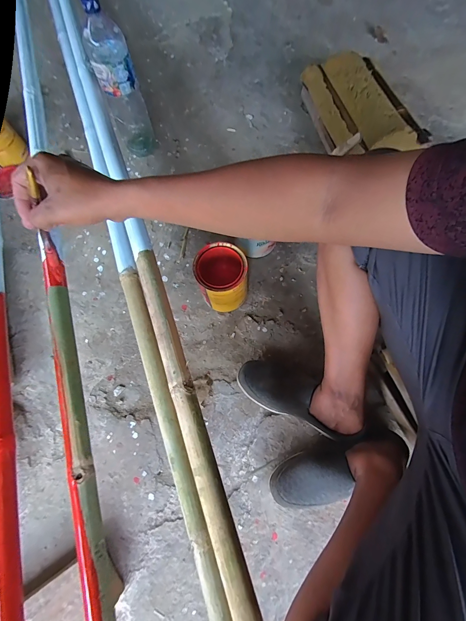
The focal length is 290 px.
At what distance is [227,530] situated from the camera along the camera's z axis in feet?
1.19

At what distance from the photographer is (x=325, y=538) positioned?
53.1cm

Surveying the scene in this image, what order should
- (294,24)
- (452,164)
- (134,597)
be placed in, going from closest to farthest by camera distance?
(452,164) < (134,597) < (294,24)

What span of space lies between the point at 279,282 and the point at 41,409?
592 millimetres

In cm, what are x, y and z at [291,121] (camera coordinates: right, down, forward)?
(17.0, -54.1, 83.7)

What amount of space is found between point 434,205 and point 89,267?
72.8cm

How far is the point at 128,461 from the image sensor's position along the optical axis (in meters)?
0.59

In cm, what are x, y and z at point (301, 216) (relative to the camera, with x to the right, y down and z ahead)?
(7.2, -9.7, 30.0)

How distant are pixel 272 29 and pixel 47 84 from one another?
0.74 m

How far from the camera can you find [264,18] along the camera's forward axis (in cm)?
97.7

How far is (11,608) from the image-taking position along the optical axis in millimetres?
350

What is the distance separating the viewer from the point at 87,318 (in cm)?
68.1

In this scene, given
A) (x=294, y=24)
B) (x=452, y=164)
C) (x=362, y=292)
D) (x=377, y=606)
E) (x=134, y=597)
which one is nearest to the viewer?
(x=452, y=164)

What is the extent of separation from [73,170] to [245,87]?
0.80 m

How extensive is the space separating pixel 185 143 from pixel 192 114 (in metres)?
0.11

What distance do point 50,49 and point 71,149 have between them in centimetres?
40.2

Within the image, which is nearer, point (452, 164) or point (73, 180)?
point (452, 164)

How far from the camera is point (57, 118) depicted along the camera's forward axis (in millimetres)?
890

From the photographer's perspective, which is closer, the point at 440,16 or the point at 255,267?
the point at 255,267

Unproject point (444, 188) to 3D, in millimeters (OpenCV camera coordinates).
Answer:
(149, -85, 198)

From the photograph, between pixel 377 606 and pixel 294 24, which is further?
pixel 294 24

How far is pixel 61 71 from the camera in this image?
3.098 feet

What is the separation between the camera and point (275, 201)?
29.8cm
